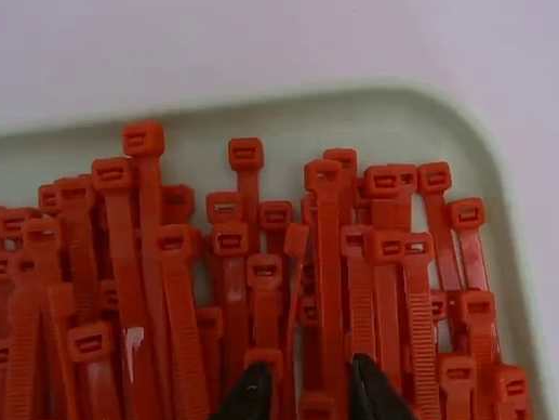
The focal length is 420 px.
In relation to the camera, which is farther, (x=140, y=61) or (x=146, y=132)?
(x=140, y=61)

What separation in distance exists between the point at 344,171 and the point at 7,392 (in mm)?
102

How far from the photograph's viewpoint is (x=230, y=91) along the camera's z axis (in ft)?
0.42

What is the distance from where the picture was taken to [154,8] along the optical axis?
0.443 feet

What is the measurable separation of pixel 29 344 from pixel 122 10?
10.0 cm

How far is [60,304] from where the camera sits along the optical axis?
10.1 cm

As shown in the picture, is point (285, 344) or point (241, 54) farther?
point (241, 54)

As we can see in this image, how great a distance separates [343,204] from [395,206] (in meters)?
0.01

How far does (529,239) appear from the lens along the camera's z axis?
120 millimetres

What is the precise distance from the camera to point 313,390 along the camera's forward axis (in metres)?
0.10

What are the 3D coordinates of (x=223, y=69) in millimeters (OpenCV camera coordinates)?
(-17, -42, 130)

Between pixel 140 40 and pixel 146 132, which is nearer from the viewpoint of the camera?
pixel 146 132

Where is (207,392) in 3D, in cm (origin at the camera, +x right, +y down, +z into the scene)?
(-1.8, 4.5, 10.2)

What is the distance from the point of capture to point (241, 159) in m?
0.12

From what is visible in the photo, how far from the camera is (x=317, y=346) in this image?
0.11m

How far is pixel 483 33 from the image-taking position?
0.13m

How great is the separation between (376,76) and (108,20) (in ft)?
0.27

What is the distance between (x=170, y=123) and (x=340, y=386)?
0.08m

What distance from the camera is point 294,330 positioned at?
10.9 centimetres

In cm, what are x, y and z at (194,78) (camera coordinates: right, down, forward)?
(-2.5, -3.9, 13.0)
